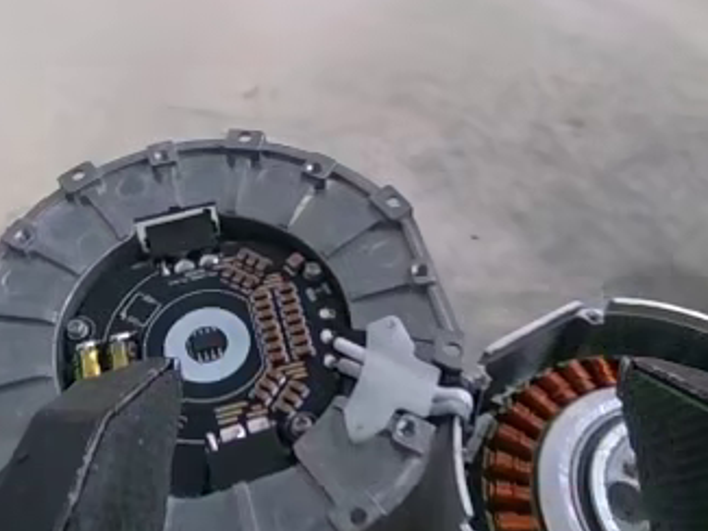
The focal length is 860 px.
**Question:** How much distance separates the camera from the surface at column 456, row 377? [m] Digits only.
**Answer:** 0.143

**Question:** i need the depth for the lid @ column 208, row 355
[m] Digits only.
**Answer:** 0.150

**Question:** What is the distance between the camera and the surface at column 497, row 51? [m] Digits only.
**Answer:** 0.308

**Question:** Who's closer to the camera, the surface at column 471, row 466 or the surface at column 240, row 510?
**Answer:** surface at column 240, row 510

**Question:** Along the viewing direction, how far away is the surface at column 258, row 371? [m] Digits only.
**Answer:** 0.148

**Question:** Range to the surface at column 171, row 338? [m] Digits only.
**Answer:** 0.152

**Question:** How far off is the surface at column 399, row 473 from whoever took this picture? [m] Digits only.
**Answer:** 0.133

**Question:** I want to know how far the lid @ column 208, row 355 is from the surface at column 399, row 473. [m] Digits only.
**Answer:** 0.040

